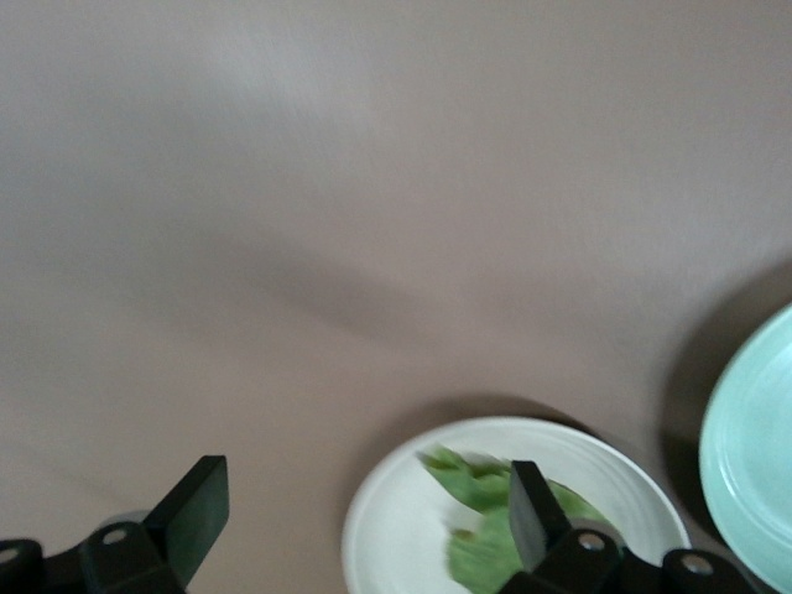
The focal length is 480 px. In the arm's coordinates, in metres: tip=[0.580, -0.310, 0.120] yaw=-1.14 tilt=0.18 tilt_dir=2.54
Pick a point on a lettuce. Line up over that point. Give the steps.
Lettuce: at (490, 532)
Spot straight below the gripper: (416, 366)
Gap right in the image: about 0.046 m
Gap up in the image: about -0.099 m
Image right, in the arm's axes = (cos(yaw), sin(yaw)) = (cos(-1.14), sin(-1.14)) = (0.418, -0.909)
Image up, in the arm's axes = (-sin(yaw), cos(yaw)) = (0.909, 0.418)
Move = gap right * image right + gap up * image up = 0.046 * (0.418, -0.909) + (-0.099) * (0.909, 0.418) = (-0.071, -0.083) m
Goal = tip + move = (0.580, -0.310) + (-0.071, -0.083) = (0.509, -0.393) m
Length of the move = sqrt((-0.071)^2 + (-0.083)^2) = 0.109 m
Already lined up (within 0.02 m)? 0.109 >= 0.02, so no
